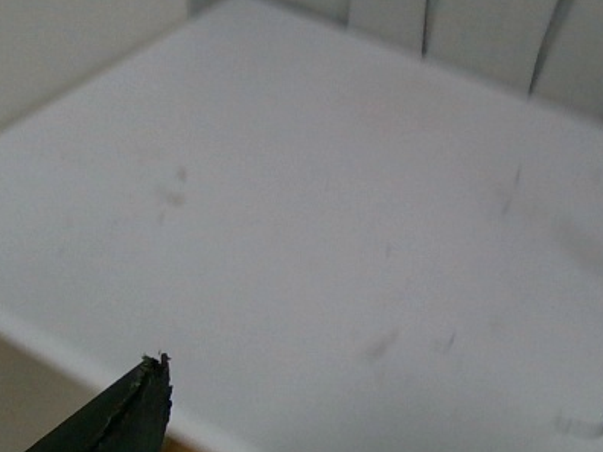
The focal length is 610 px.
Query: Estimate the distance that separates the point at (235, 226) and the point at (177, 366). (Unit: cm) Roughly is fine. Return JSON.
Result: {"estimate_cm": 13}
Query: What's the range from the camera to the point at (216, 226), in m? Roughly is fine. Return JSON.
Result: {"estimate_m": 0.47}
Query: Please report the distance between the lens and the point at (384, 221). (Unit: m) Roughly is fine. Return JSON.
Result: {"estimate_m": 0.49}
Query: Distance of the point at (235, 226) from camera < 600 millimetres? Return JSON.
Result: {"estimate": true}
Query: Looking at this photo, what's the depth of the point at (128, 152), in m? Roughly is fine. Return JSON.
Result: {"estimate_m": 0.53}
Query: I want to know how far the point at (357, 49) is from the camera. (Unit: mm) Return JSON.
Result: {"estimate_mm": 678}
